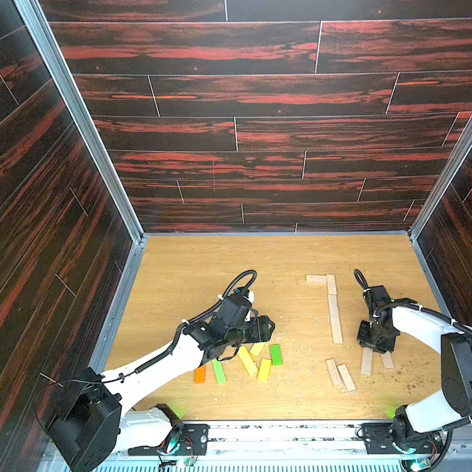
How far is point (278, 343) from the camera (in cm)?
91.5
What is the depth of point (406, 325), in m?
0.667
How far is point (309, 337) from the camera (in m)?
0.935
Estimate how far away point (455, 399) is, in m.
0.474
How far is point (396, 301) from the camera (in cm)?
69.8
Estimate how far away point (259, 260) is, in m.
1.143
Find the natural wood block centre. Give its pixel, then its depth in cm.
(334, 312), 98.1 cm
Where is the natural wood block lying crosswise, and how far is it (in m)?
(310, 278), 1.060 m
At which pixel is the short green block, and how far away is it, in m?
(276, 349), 0.900 m
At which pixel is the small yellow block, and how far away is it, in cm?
(264, 372), 85.1 cm
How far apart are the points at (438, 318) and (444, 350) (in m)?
0.098
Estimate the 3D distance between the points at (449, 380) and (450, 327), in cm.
9.3
